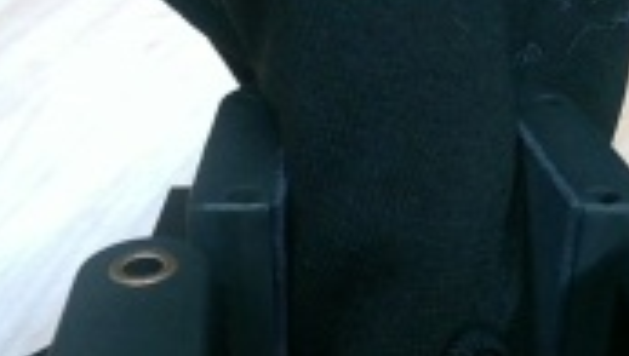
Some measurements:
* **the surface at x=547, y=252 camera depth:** 9 centimeters
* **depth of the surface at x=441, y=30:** 9 centimeters
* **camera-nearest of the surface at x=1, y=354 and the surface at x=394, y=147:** the surface at x=394, y=147
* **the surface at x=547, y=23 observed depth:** 12 centimeters
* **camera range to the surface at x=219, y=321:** 8 centimeters
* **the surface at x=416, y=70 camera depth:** 9 centimeters
